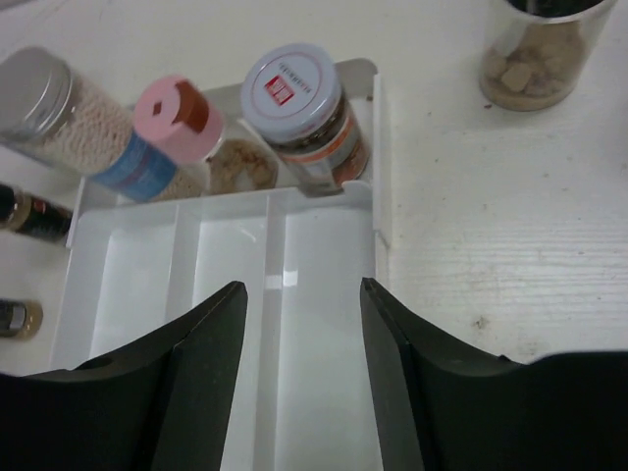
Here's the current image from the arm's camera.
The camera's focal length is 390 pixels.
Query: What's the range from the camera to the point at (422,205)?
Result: 28.0 centimeters, roughly.
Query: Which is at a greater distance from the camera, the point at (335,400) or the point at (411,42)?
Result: The point at (411,42) is farther.
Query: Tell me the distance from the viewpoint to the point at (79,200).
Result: About 33.5 centimeters from the camera.
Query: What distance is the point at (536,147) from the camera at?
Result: 26.6 centimeters.
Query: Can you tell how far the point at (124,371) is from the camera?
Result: Depth: 6.5 centimeters.
